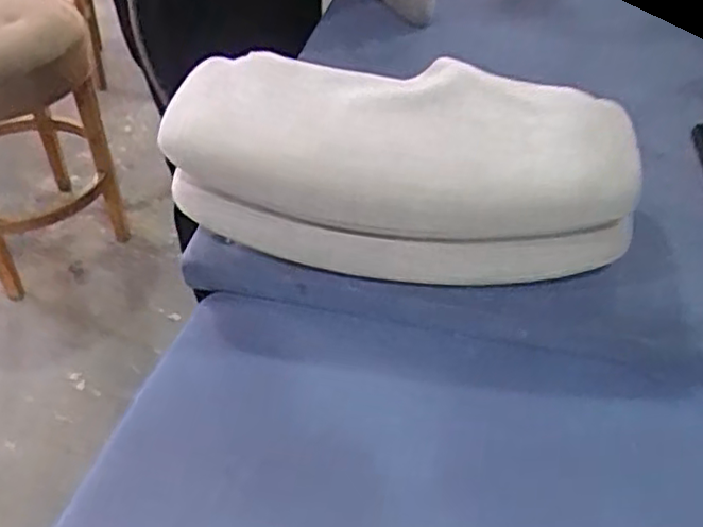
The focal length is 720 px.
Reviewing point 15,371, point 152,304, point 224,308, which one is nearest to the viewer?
point 224,308

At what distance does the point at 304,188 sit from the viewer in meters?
0.649

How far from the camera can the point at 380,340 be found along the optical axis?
2.209 feet

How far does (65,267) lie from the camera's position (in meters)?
1.943

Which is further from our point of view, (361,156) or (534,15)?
(534,15)

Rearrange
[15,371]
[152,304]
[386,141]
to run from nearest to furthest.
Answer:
[386,141]
[15,371]
[152,304]

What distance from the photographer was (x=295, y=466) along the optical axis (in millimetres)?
590

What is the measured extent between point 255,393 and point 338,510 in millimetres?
127

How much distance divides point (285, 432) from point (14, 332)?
4.557 ft

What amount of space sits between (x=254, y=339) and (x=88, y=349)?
1079 millimetres

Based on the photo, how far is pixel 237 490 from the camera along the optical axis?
57.7 cm

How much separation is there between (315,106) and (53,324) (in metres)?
1.278

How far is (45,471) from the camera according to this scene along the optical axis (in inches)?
55.53

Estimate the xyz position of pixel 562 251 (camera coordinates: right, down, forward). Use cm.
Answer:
(18.7, -1.1, 64.0)

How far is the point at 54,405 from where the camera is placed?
5.028 ft

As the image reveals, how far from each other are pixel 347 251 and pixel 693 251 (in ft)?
1.060

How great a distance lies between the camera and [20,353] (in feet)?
5.457

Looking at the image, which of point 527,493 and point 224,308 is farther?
point 224,308

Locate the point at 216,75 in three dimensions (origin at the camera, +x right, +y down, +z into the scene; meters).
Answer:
(-0.138, -0.191, 0.734)

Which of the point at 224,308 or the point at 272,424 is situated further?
the point at 224,308

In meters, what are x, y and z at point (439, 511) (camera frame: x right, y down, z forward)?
(0.068, 0.193, 0.561)

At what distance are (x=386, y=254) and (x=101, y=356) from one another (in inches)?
45.39

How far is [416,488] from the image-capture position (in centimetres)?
57.5
